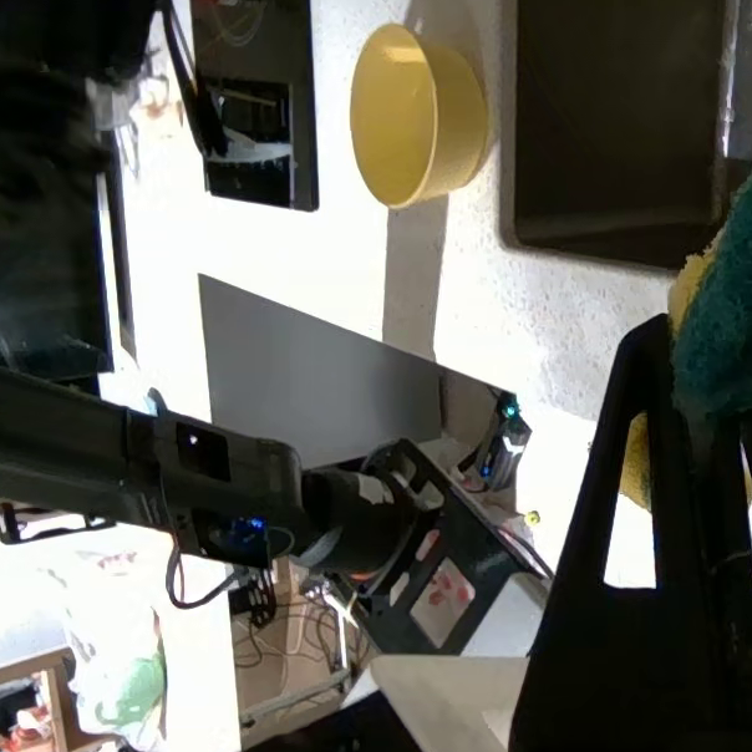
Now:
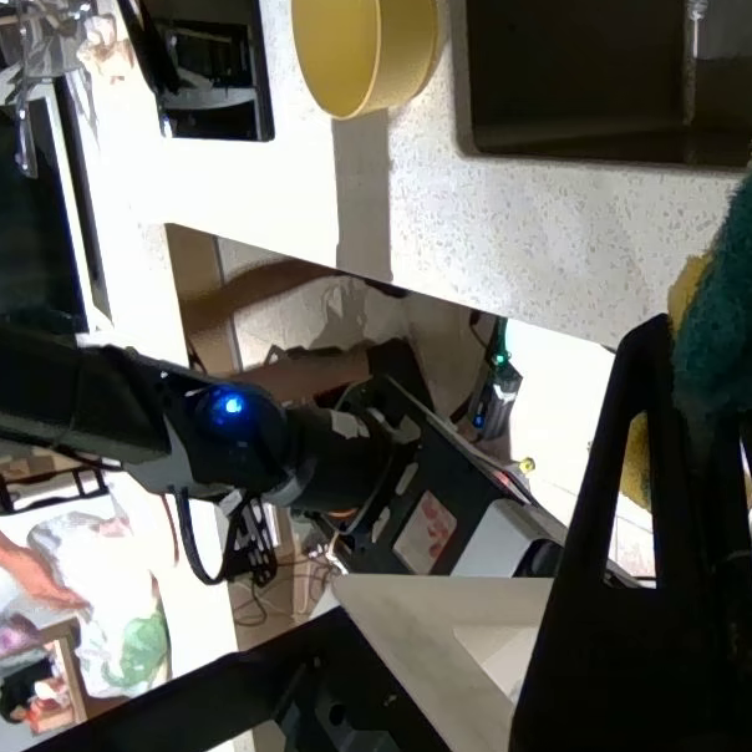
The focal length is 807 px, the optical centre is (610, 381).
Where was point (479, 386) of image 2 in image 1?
[489, 437]
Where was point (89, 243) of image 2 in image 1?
[121, 285]
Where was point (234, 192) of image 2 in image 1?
[277, 255]
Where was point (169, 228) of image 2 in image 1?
[202, 279]
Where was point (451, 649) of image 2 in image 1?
[481, 733]
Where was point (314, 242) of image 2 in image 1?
[357, 314]
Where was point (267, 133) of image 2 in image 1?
[308, 201]
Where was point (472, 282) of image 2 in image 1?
[507, 365]
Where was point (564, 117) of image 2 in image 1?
[601, 212]
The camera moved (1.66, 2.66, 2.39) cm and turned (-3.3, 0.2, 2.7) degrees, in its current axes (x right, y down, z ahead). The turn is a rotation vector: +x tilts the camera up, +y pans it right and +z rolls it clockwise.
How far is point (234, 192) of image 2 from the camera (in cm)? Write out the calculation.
Match in image 1: (277, 255)
Lens distortion: small
With the camera's turn undone = (277, 255) rotated by (3.3, -0.2, -2.7) degrees = (264, 223)
Shift in y = 223 - 192 = 31 px
Pixels from centre = 223 - 381 = -158 px
Depth = (focal length × move down - pixels from centre × move ahead) / shift = (807 × 2.66 - (-158) × 2.39) / 31 = (2146.62 - (-377.62)) / 31 = 2524.24 / 31 = 81.4 cm
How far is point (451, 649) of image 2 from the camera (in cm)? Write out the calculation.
Match in image 1: (481, 733)
Lens distortion: small
With the camera's turn undone = (481, 733) rotated by (3.3, -0.2, -2.7) degrees = (496, 685)
Shift in x = 496 - 451 = 45 px
Pixels from centre = 496 - 610 = -114 px
Depth = (focal length × move right - pixels from centre × move ahead) / shift = (807 × 1.66 - (-114) × 2.39) / 45 = (1339.62 - (-272.46)) / 45 = 1612.08 / 45 = 35.8 cm
